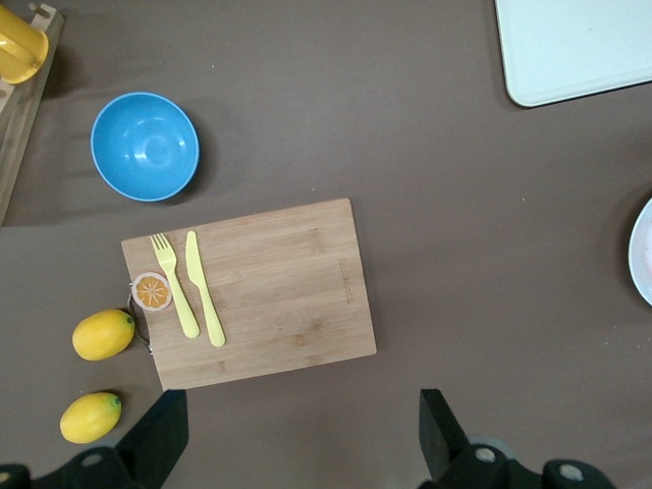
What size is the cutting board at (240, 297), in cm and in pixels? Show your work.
True span ≈ 32.1 cm
Endpoints: (145, 315), (363, 275)
Span in the image = √((363 − 145)² + (315 − 275)²) = 222 px
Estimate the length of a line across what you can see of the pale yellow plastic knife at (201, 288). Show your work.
True span ≈ 16.8 cm
Endpoints: (186, 235), (218, 346)
Span in the image = √((218 − 186)² + (346 − 235)²) = 116 px
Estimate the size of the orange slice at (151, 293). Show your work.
True span ≈ 5.7 cm
Endpoints: (151, 272), (151, 311)
Span in the image = 311 − 272 = 39 px
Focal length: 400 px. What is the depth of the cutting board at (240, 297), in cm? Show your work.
Distance from the camera = focal length × true span / span in the image = 400 × 32.1 / 222 = 57.8 cm
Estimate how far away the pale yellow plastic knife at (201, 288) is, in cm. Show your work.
Distance from the camera = focal length × true span / span in the image = 400 × 16.8 / 116 = 57.9 cm
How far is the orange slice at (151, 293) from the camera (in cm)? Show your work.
Distance from the camera = focal length × true span / span in the image = 400 × 5.7 / 39 = 58.5 cm
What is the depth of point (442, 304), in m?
0.60
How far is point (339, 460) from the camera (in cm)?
63.4
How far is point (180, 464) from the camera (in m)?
0.63
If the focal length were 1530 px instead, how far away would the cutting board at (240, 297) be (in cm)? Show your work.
Distance from the camera = focal length × true span / span in the image = 1530 × 32.1 / 222 = 221.2 cm
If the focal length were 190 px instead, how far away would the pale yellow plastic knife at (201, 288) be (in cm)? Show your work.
Distance from the camera = focal length × true span / span in the image = 190 × 16.8 / 116 = 27.5 cm
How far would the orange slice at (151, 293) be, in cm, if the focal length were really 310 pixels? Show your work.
Distance from the camera = focal length × true span / span in the image = 310 × 5.7 / 39 = 45.3 cm
